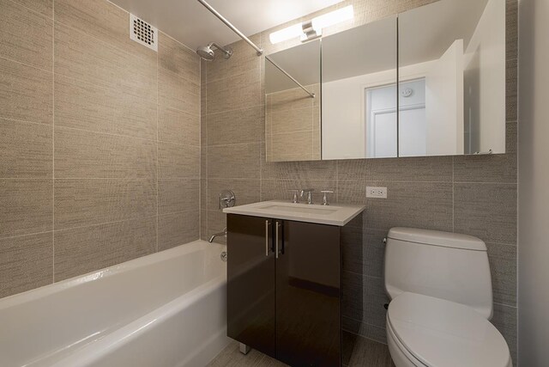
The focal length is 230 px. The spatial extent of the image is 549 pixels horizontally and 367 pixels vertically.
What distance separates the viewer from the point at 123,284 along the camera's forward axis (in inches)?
63.8

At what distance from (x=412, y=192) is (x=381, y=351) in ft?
3.41

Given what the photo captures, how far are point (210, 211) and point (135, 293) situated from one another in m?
0.89

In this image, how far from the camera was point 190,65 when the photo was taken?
221 cm

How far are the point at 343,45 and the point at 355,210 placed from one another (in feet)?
3.68

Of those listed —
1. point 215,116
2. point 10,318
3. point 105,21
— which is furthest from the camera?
point 215,116

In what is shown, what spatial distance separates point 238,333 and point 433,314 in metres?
1.09

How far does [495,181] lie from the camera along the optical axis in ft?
4.13

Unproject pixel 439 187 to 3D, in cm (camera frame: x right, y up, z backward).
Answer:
(97, -3, -138)

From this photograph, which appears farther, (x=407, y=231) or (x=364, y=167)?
(x=364, y=167)

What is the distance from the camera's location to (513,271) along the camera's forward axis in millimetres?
1248

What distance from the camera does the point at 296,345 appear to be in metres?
1.27

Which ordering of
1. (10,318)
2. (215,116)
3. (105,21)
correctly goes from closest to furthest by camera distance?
(10,318)
(105,21)
(215,116)

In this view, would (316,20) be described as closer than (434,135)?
No

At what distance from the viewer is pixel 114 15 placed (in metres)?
1.65

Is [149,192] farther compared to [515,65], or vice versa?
[149,192]

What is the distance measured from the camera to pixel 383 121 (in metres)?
1.47

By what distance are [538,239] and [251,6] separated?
6.88ft

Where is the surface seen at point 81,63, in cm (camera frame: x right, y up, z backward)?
(-122, 76, -149)

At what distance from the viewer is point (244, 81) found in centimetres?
206

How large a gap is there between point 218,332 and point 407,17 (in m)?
2.27

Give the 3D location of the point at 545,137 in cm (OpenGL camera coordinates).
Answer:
(111, 19, -96)

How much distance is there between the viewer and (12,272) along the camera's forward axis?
125 cm
